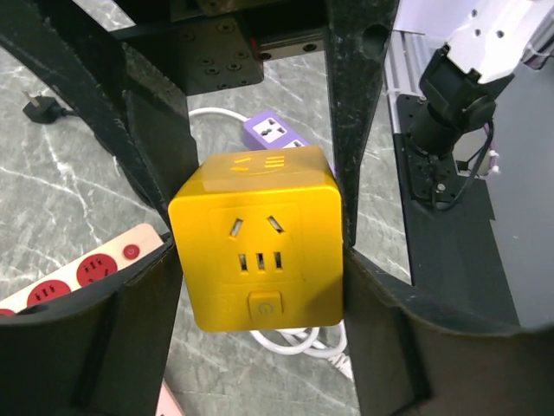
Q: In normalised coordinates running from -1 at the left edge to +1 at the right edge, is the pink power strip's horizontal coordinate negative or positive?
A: negative
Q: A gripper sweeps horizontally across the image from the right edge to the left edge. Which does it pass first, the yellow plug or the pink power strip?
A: the yellow plug
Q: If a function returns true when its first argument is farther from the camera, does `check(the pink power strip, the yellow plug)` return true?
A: yes
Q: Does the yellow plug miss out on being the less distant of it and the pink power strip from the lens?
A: no
